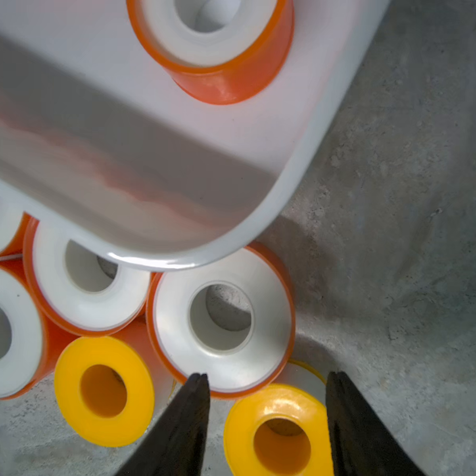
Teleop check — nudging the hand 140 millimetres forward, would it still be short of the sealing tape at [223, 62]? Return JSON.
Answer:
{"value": false}
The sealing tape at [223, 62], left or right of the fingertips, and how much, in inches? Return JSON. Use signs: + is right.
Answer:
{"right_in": -0.6}
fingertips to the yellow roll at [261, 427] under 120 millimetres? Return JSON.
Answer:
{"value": true}
